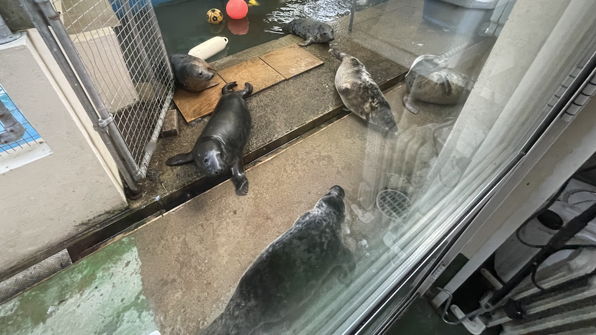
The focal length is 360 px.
Q: Tell me how far it is between the white cylindrical float at (x=209, y=47) and the seal on concrete floor at (x=289, y=272). Report lengths in meters.
A: Just about 3.16 meters.
Q: What's the camera's distance to the spot at (x=520, y=178) (meters)?
A: Looks like 2.09 meters.
Q: Tell me the distance between the spot at (x=520, y=178) and the spot at (x=329, y=86). Report lengths in meters.
A: ~2.05 meters
Q: Estimate depth: the white cylindrical float at (x=209, y=47). Report lengths in meters.
A: 4.27 meters, roughly.
Q: Report the depth value at the seal on concrete floor at (x=289, y=272). Report lengths in meters.
A: Its depth is about 2.07 meters.
